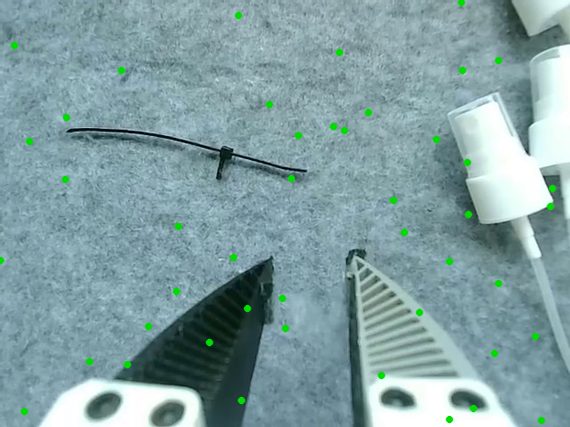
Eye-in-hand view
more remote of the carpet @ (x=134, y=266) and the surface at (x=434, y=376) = The carpet @ (x=134, y=266)
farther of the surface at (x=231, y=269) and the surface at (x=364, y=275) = The surface at (x=231, y=269)
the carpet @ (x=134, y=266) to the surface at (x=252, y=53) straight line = 10.4 centimetres
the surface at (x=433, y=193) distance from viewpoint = 15.4 centimetres
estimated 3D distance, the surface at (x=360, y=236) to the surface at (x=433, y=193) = 3.2 centimetres
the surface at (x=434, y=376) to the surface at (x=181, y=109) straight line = 14.3 centimetres
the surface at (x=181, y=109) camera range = 17.6 centimetres
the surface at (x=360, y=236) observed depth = 15.7 centimetres
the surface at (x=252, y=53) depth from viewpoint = 17.2 centimetres
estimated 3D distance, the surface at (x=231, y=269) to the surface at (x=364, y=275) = 6.0 centimetres
